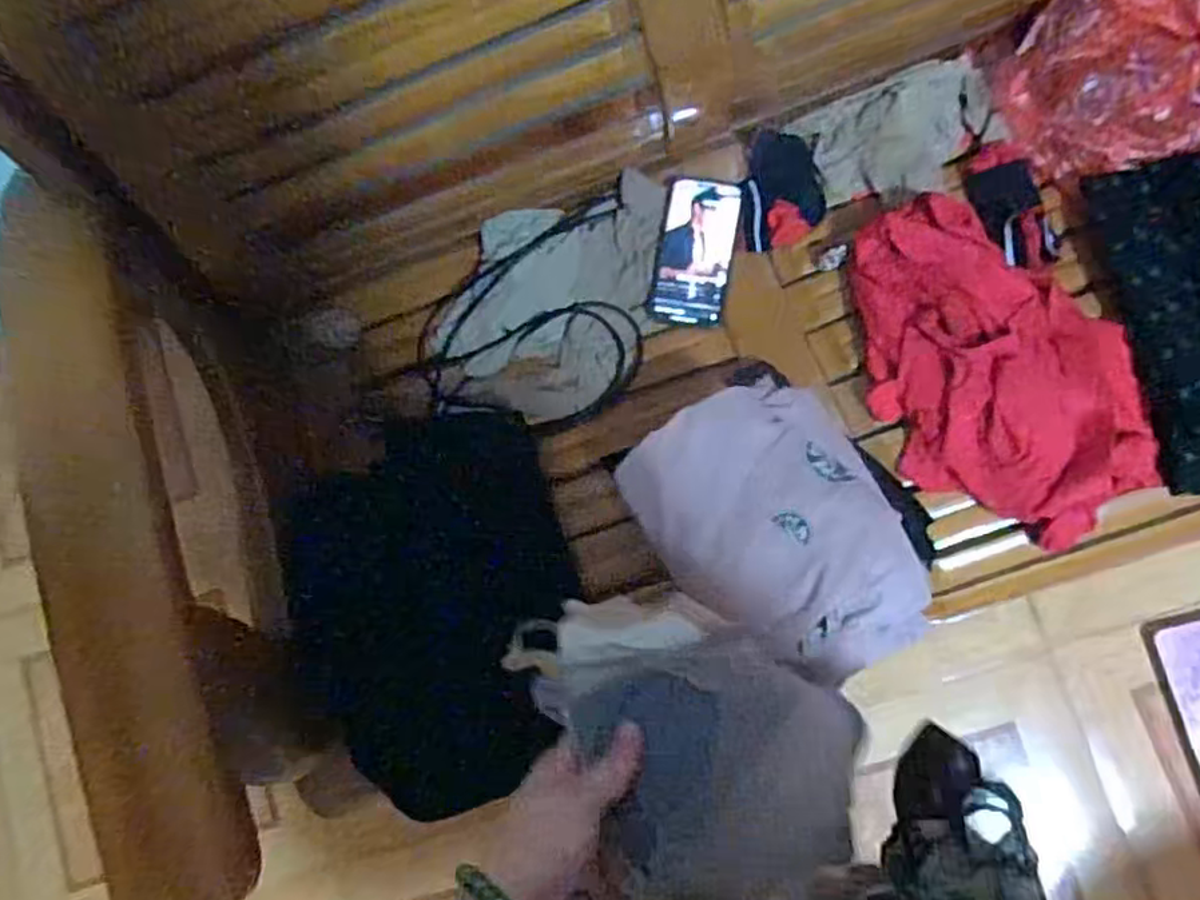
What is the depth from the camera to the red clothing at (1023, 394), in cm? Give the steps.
Edges: (852, 240), (1159, 486)
Physical size across the view ~ 35.4 cm
Apparent size = sqrt((1159 - 852)**2 + (486 - 240)**2) = 393 px
Focal length ~ 800 px
Depth = focal length * physical size / apparent size = 800 * 35.4 / 393 = 72.1 cm
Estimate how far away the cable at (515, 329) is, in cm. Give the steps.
Edges: (536, 209), (536, 430)
Physical size across the view ~ 22.9 cm
Apparent size = 430 - 209 = 221 px
Depth = focal length * physical size / apparent size = 800 * 22.9 / 221 = 82.9 cm
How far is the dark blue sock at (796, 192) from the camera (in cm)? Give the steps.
Edges: (765, 129), (765, 252)
Physical size across the view ~ 12.7 cm
Apparent size = 252 - 129 = 123 px
Depth = focal length * physical size / apparent size = 800 * 12.7 / 123 = 82.6 cm
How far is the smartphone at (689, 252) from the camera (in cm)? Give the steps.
Edges: (710, 179), (680, 325)
Physical size across the view ~ 15.4 cm
Apparent size = sqrt((710 - 680)**2 + (325 - 179)**2) = 149 px
Depth = focal length * physical size / apparent size = 800 * 15.4 / 149 = 82.7 cm
